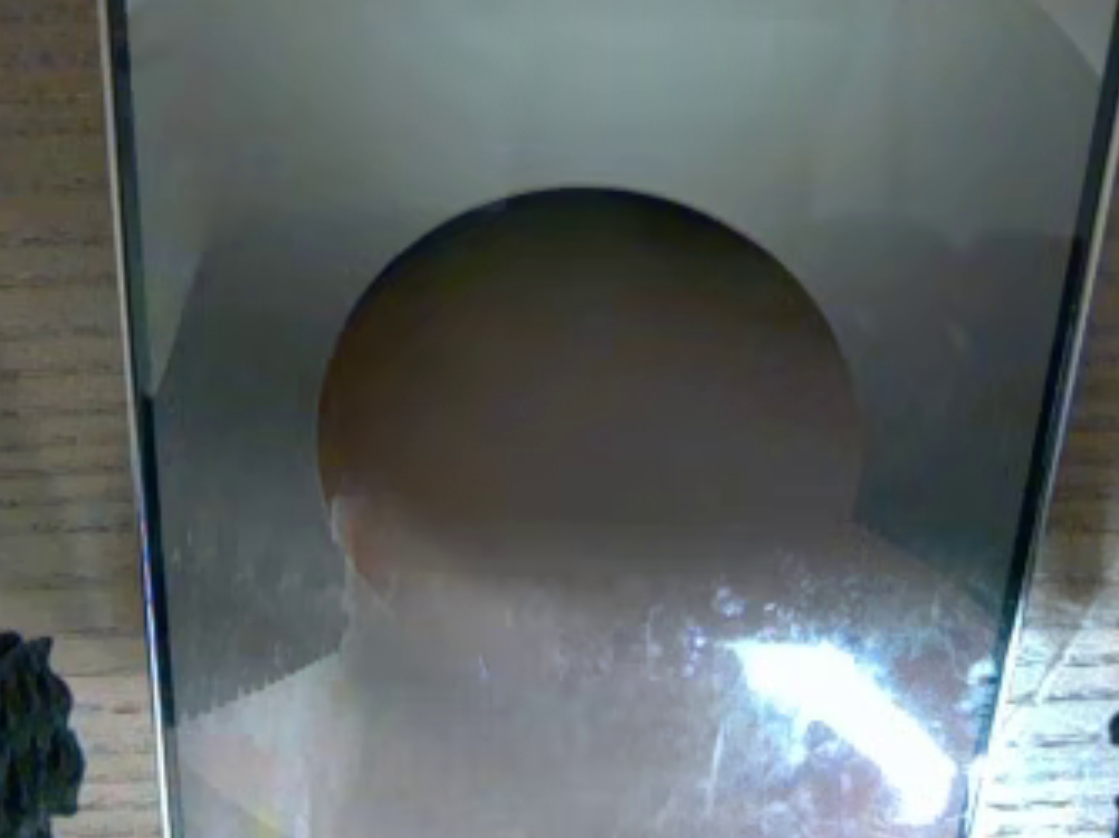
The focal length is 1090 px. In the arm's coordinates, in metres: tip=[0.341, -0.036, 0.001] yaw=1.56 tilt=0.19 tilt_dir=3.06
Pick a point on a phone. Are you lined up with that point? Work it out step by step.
Phone: at (614, 286)
Spot straight below the gripper: (611, 677)
Offset right in the image ≈ 0.001 m
Offset up in the image ≈ 0.037 m
Image right, in the arm's axes = (cos(yaw), sin(yaw)) = (cos(1.56), sin(1.56)) = (0.011, 1.000)
Image up, in the arm's axes = (-sin(yaw), cos(yaw)) = (-1.000, 0.011)
Move = offset right × image right + offset up × image up = 0.001 × (0.011, 1.000) + 0.037 × (-1.000, 0.011) = (-0.037, 0.001) m
New position = tip + move = (0.341, -0.036) + (-0.037, 0.001) = (0.304, -0.035) m
Length of the move = √((-0.037)² + 0.001²) = 0.037 m
Lined up (within 0.02 m)? 0.037 ≥ 0.02, so no
